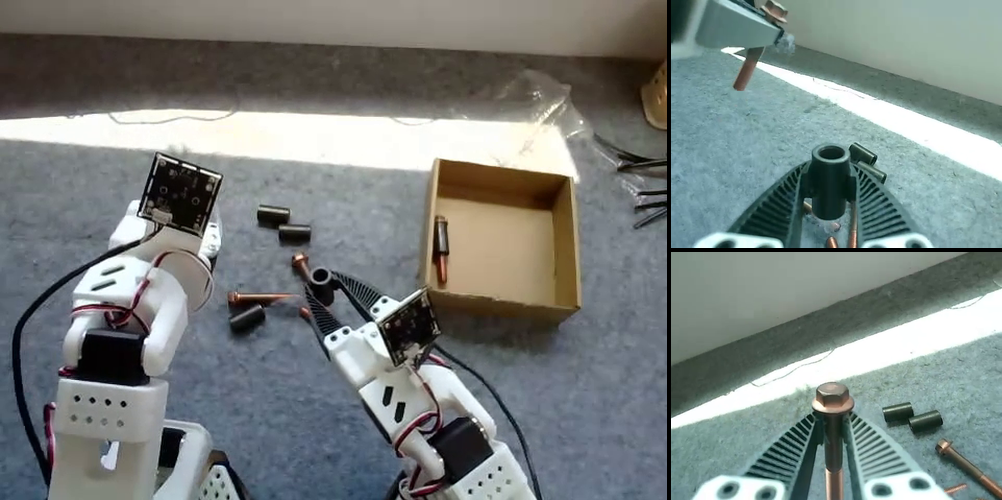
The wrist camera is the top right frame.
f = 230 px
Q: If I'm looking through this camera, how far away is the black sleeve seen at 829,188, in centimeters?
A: 11.5 cm
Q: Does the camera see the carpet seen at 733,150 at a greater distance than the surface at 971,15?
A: no
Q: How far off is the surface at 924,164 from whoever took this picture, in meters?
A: 0.293 m
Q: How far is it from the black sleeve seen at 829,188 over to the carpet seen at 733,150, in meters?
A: 0.237 m
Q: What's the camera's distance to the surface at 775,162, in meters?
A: 0.291 m
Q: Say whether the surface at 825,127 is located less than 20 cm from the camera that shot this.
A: no
